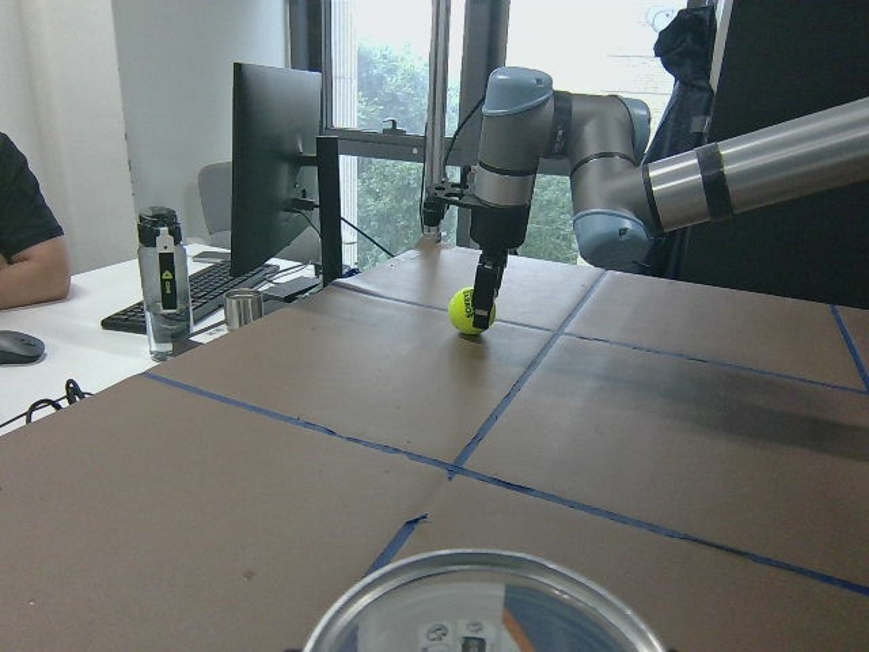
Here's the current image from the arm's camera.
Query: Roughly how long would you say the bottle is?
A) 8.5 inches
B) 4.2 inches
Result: A)
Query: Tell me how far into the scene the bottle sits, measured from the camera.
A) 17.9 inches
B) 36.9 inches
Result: B)
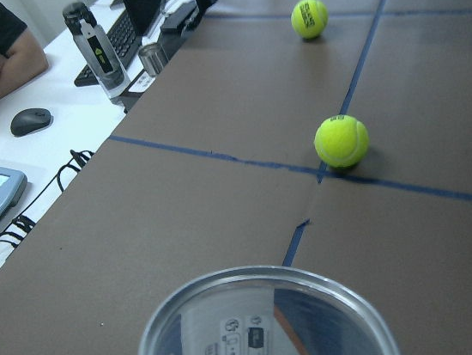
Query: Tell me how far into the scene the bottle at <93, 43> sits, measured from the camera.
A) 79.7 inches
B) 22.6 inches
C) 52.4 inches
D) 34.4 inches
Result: D)
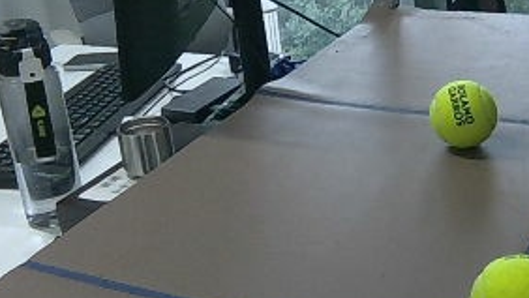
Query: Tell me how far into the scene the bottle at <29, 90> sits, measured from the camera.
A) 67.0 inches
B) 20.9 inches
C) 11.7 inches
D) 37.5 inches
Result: D)
